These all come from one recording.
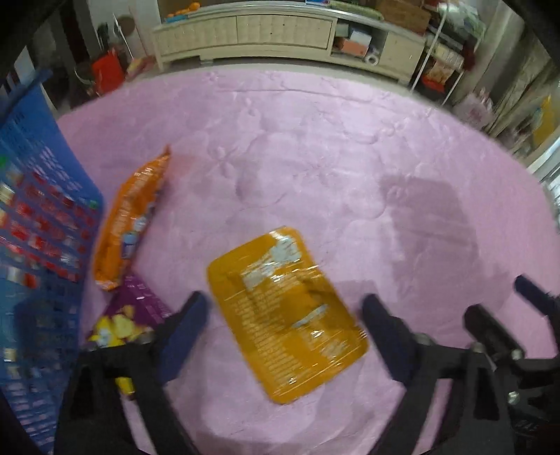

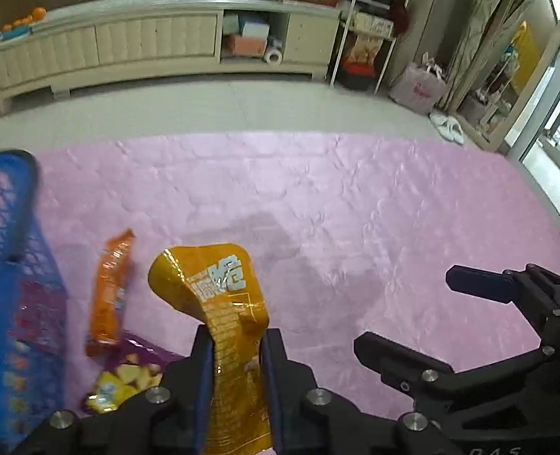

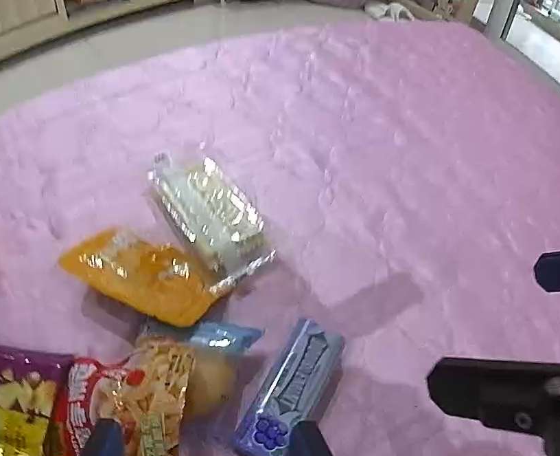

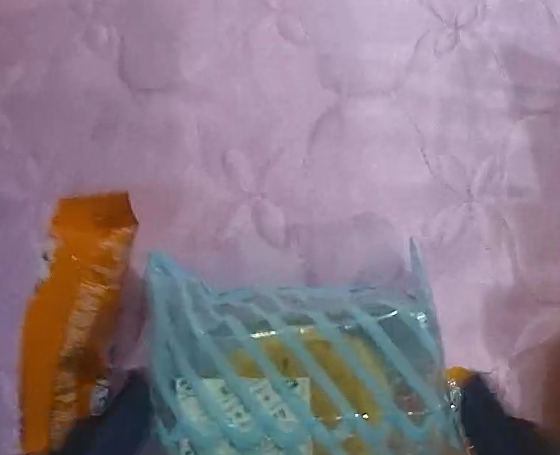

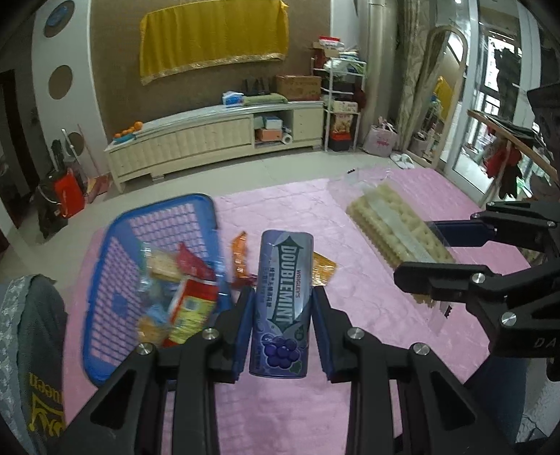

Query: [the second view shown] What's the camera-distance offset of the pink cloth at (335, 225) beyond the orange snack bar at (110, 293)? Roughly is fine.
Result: 0.12 meters
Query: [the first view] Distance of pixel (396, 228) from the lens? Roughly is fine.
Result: 0.14 meters
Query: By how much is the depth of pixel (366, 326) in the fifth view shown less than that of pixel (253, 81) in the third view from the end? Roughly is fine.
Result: 0.11 meters
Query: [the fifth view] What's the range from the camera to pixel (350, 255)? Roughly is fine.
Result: 0.39 meters
